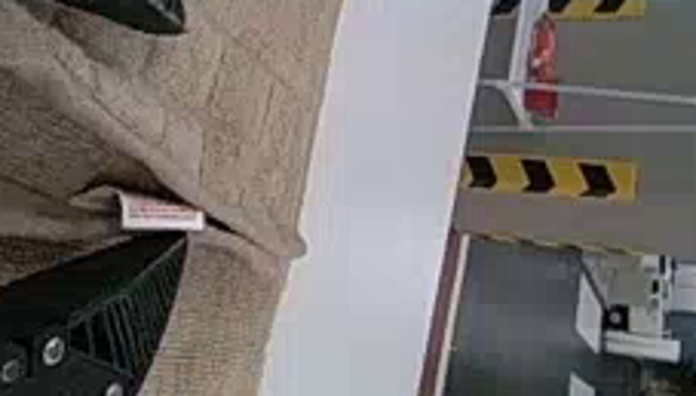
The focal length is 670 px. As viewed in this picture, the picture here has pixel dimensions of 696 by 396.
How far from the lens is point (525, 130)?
80.93 inches

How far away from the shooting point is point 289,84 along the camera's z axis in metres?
0.27

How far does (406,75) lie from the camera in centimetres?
39.1

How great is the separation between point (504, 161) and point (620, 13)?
651 mm

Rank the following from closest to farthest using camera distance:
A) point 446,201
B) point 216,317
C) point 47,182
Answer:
1. point 47,182
2. point 216,317
3. point 446,201

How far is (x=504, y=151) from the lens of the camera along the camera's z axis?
2140mm

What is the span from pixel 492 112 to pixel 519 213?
461 millimetres

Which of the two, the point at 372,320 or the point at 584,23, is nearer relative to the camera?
the point at 372,320

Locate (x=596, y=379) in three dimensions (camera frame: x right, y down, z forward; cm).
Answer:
(290.0, 210.4, 769.8)

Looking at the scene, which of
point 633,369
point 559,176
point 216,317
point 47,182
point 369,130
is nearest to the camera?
point 47,182

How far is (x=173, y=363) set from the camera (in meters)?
0.23

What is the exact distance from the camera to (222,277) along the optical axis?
0.25 m

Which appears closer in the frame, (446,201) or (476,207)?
(446,201)

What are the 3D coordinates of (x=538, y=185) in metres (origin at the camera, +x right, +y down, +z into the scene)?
(0.615, -0.039, 2.104)

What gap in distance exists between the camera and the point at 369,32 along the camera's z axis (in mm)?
348

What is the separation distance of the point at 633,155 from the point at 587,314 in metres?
5.32

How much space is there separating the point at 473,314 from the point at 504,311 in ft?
1.95

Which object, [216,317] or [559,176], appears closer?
[216,317]

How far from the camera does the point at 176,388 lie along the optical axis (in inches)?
9.18

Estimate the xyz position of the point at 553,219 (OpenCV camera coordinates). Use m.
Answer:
(0.761, 0.080, 2.414)

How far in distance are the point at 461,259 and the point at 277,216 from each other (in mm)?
2771

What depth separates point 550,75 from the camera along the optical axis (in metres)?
2.00

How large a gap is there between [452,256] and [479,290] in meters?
0.58
